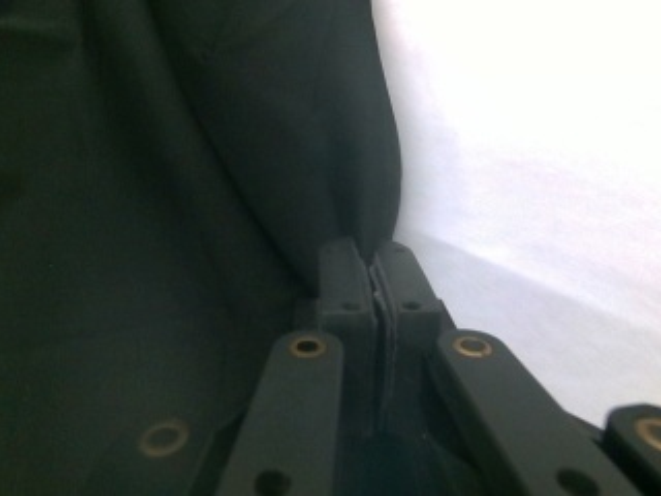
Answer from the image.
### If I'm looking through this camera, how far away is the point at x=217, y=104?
0.165m

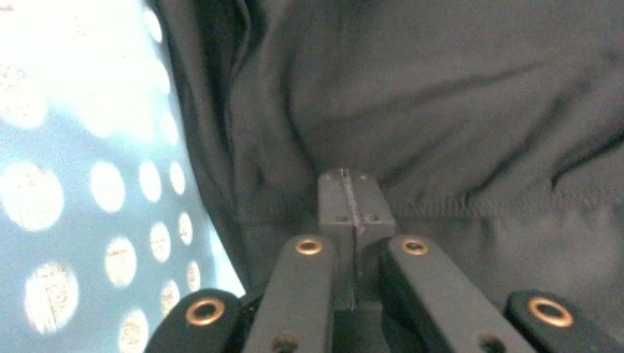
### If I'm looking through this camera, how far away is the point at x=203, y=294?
0.063m

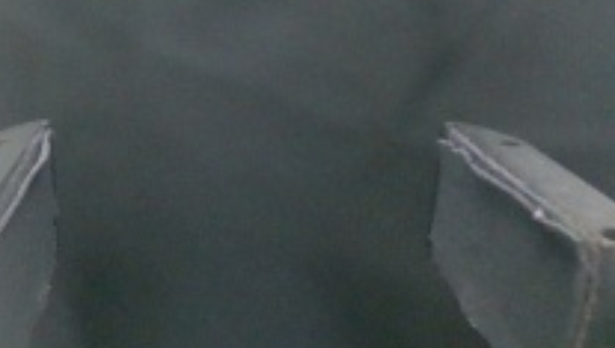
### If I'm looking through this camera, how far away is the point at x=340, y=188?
0.171m

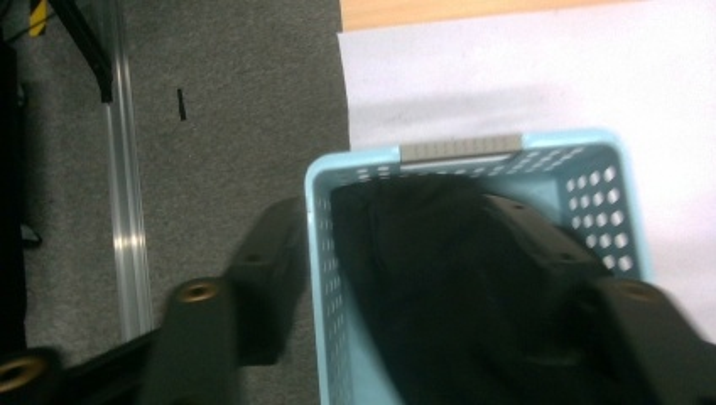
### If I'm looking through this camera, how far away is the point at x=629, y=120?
0.316m

